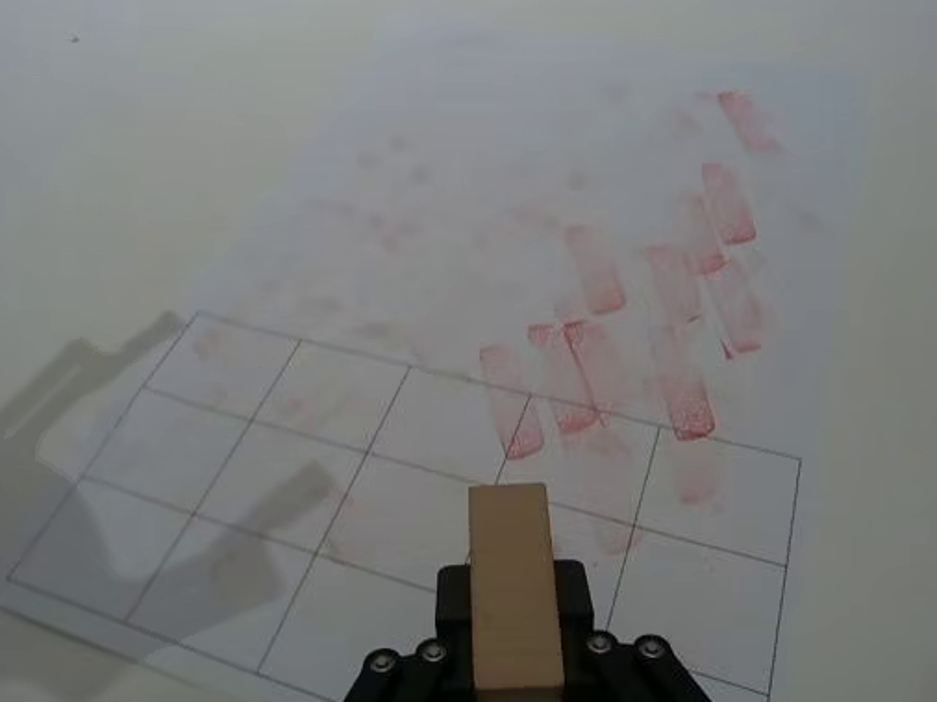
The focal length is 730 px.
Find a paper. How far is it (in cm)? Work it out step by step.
Pixel: (545, 263)
Endpoints: (170, 350), (817, 427)
Apparent size = sqrt((817 - 170)^2 + (427 - 350)^2) = 652 px
Physical size ≈ 21.3 cm
Depth = focal length * physical size / apparent size = 730 * 21.3 / 652 = 23.8 cm
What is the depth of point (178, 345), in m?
0.253
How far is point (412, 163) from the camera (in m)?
0.290
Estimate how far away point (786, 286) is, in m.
0.241
